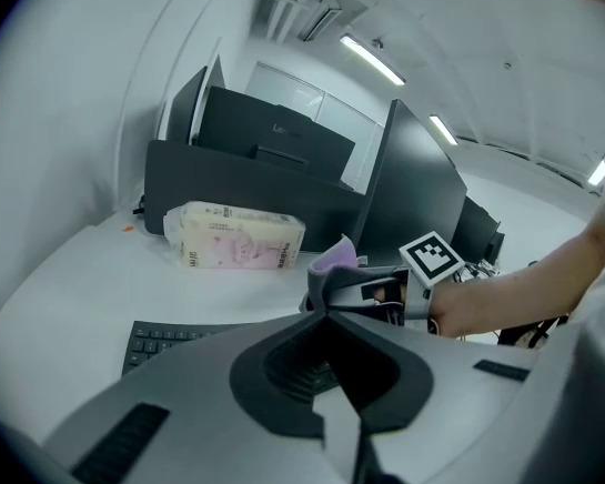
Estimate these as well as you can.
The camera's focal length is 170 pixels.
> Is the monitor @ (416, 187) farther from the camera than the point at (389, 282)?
Yes.
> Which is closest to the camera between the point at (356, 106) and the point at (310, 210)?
The point at (310, 210).
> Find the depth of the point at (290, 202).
Approximately 46.8 centimeters.
